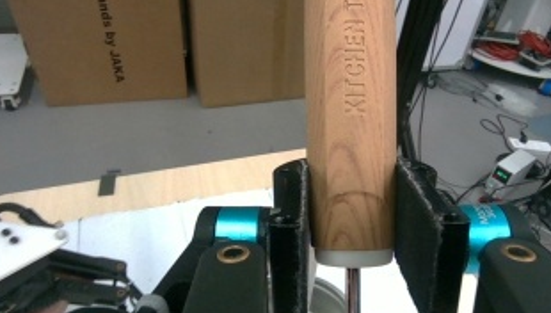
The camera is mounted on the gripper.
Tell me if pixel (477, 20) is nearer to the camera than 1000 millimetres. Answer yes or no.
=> No.
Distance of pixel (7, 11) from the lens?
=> 245 centimetres.
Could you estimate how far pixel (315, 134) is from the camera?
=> 10 centimetres.
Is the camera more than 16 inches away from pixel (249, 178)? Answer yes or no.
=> Yes.
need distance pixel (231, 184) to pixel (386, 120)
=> 52 centimetres.
